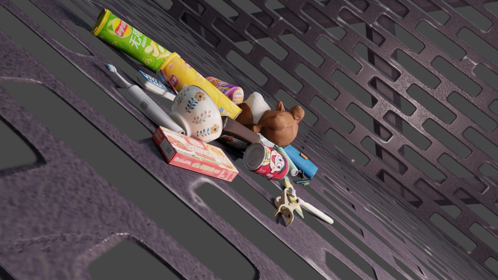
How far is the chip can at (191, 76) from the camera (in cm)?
85.9
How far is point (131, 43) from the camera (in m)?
0.89
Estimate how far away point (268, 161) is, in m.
0.78
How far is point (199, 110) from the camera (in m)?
0.64
